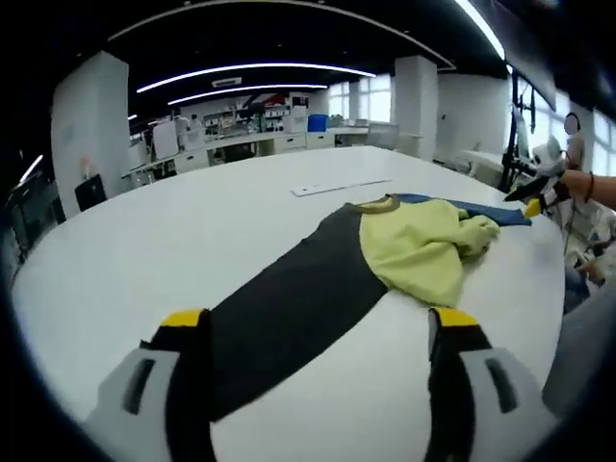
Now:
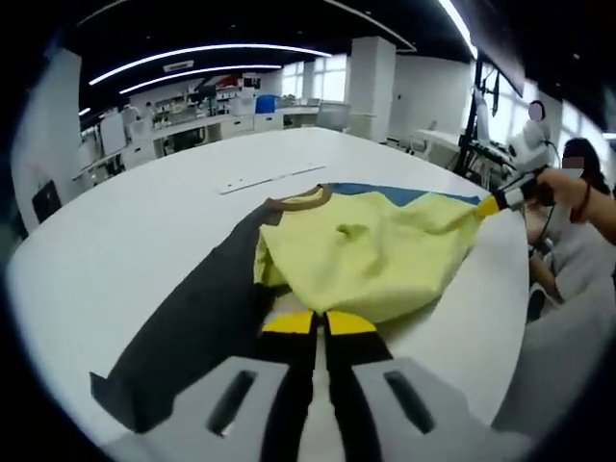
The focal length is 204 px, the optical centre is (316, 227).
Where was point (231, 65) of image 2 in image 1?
[278, 84]
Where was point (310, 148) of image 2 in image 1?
[371, 164]
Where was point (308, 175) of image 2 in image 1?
[374, 186]
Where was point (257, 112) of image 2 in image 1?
[309, 130]
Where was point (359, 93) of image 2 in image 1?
[405, 114]
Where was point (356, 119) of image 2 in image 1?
[405, 140]
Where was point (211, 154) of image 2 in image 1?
[273, 164]
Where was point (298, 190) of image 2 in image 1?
[370, 198]
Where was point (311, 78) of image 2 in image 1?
[357, 98]
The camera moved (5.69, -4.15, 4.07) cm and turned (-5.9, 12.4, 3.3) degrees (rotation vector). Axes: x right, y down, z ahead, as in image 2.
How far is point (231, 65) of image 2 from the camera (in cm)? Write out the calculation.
Match in image 1: (278, 84)
Lens distortion: too large to triangulate
Estimated depth: about 423.7 cm
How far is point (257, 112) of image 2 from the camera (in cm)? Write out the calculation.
Match in image 1: (309, 130)
Lens distortion: too large to triangulate
Estimated depth: about 219.1 cm
